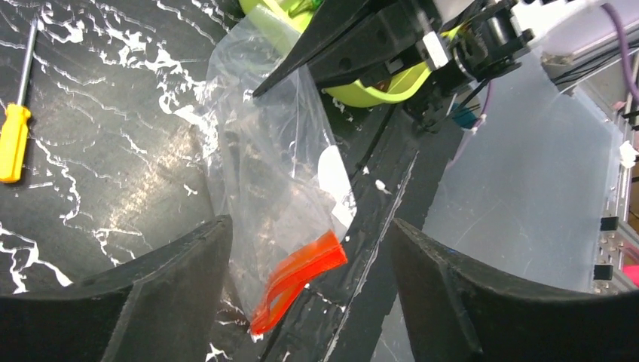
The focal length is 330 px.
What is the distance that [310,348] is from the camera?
36.1 centimetres

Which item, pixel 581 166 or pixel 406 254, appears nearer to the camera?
pixel 406 254

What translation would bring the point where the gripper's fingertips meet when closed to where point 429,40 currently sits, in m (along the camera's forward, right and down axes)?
(0.018, 0.062, -0.092)

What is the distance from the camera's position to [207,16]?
0.393 meters

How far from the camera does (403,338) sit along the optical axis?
409mm

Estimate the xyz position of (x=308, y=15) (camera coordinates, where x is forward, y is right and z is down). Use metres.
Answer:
(0.450, -0.007, -0.234)

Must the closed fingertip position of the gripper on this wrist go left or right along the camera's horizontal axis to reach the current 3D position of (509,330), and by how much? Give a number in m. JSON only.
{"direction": "right", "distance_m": 0.037}

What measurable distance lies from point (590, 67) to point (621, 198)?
0.967ft

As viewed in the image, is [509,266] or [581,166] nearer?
[509,266]

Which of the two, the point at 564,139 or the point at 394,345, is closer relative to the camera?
the point at 394,345

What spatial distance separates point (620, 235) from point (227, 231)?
82.1 centimetres

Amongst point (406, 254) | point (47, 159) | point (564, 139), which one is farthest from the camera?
point (564, 139)

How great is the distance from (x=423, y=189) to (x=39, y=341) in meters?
0.471

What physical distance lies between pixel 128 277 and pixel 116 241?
10.67 inches

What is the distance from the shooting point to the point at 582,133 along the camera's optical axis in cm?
69.6

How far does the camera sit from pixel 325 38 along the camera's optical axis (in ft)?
0.629

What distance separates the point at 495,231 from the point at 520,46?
10.97 inches

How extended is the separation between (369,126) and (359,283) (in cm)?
21.2

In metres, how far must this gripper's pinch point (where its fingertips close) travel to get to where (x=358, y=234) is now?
0.278

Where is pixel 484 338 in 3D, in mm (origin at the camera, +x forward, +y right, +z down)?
(65, 35, 31)

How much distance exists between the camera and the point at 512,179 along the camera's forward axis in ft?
1.854

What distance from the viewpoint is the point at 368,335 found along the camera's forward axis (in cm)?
39.1

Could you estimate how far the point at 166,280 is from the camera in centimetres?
8.3

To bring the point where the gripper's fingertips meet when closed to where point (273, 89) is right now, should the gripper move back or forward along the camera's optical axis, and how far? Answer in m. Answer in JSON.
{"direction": "forward", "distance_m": 0.077}

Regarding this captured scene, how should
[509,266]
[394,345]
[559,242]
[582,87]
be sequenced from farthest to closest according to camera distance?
[582,87], [559,242], [509,266], [394,345]

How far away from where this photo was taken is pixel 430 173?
1.596 feet

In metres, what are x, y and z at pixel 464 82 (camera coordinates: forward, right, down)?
(0.492, 0.229, -0.154)
